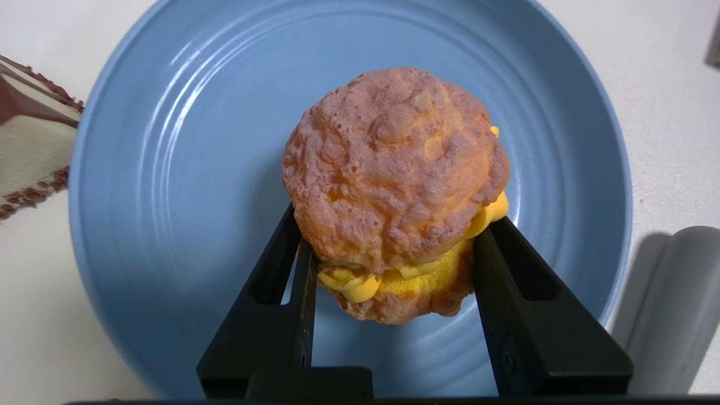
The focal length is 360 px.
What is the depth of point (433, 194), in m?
0.090
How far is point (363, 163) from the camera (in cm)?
9.4
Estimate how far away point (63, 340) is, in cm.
13.8
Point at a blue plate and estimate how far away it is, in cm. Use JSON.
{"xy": [221, 68], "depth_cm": 15.4}
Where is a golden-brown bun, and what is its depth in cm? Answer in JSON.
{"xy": [396, 169], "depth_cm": 9.1}
